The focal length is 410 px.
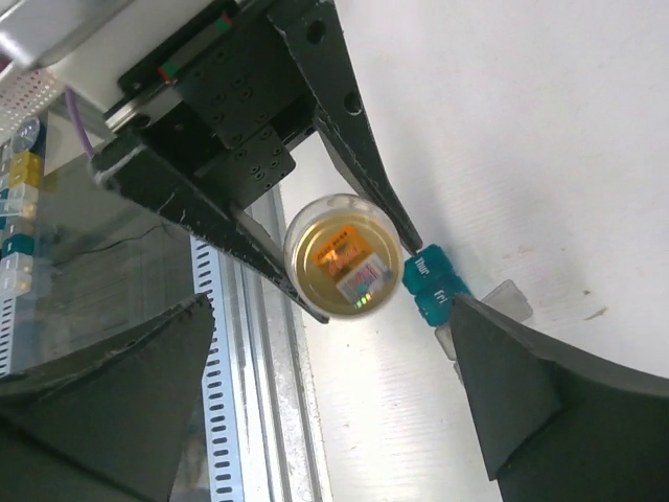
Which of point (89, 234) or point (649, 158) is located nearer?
point (649, 158)

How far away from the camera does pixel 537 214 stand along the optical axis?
0.319 meters

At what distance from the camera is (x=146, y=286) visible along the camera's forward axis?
19.07 inches

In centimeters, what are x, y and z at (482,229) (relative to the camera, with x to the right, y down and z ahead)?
(12.0, -2.0, 33.4)

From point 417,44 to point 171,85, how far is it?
337mm

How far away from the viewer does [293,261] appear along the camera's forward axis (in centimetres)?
14.1

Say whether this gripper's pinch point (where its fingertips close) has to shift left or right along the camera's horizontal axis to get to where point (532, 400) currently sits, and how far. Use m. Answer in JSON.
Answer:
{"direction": "right", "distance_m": 0.044}

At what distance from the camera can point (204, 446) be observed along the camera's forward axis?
1.300ft

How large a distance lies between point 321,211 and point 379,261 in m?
0.027

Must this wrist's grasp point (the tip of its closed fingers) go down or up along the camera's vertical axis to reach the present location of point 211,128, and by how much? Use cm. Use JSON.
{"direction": "up", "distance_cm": 6.7}

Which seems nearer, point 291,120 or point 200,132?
point 200,132

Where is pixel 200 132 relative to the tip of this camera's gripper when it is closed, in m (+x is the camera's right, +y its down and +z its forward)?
(-0.056, -0.069, 0.022)

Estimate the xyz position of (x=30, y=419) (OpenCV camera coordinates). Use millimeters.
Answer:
(-45, 25, 60)

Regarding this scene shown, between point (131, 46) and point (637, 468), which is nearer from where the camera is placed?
point (637, 468)

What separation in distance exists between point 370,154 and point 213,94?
0.217ft

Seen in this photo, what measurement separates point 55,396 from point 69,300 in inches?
22.46

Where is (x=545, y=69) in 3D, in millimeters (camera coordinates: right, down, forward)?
(179, -158, 345)

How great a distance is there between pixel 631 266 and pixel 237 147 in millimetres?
280

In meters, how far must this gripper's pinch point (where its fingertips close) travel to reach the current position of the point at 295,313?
0.248

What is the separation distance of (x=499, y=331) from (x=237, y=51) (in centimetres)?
12.3

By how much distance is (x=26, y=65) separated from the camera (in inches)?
3.60

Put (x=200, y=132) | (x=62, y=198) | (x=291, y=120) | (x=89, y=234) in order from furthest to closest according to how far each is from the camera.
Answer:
(x=62, y=198), (x=89, y=234), (x=291, y=120), (x=200, y=132)

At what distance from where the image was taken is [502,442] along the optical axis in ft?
0.339

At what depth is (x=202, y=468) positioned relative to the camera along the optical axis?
391 mm

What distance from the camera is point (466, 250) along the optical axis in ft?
1.100

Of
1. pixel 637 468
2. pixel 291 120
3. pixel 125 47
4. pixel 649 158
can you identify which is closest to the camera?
pixel 637 468

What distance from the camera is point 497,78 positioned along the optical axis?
361mm
